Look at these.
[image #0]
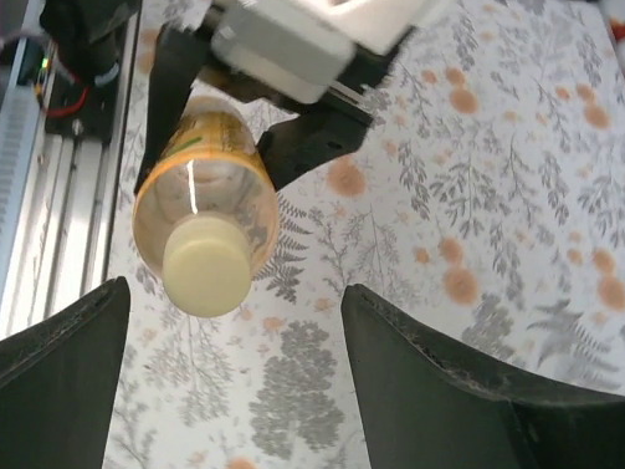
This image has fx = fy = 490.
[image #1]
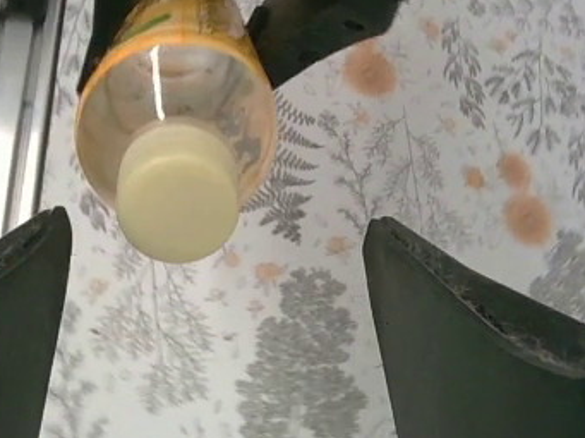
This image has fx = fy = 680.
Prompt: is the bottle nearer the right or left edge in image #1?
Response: left

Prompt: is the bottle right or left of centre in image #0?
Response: left

